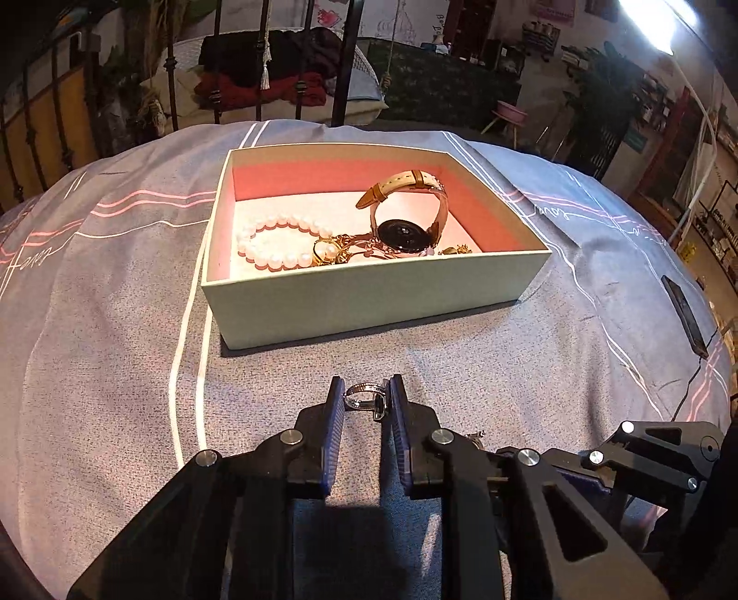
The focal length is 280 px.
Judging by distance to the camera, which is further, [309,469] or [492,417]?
[492,417]

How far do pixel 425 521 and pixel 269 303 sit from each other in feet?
0.368

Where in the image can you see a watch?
(406, 217)

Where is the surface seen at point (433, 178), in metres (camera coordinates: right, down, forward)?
(0.043, -0.087, 0.169)

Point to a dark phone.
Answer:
(685,316)

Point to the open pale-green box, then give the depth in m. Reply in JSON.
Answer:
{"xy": [369, 296], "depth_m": 0.130}

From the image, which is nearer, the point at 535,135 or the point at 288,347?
the point at 288,347

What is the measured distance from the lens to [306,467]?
6.8 cm

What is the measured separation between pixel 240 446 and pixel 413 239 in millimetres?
168

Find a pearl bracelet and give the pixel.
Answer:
(277, 243)

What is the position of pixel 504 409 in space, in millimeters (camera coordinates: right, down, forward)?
(71, 51, 130)

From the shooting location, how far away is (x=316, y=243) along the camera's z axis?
0.583ft

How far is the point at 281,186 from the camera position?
0.215m

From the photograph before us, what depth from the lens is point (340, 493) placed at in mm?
95

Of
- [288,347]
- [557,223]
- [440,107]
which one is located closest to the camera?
[288,347]

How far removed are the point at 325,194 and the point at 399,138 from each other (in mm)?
205

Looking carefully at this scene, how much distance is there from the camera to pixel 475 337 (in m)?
0.159

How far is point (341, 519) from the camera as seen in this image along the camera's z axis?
88 mm

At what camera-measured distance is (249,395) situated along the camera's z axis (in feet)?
0.378

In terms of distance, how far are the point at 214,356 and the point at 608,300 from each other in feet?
1.101

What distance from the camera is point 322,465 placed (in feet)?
0.226

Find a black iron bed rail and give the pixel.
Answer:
[258, 60]

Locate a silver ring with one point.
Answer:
(365, 397)
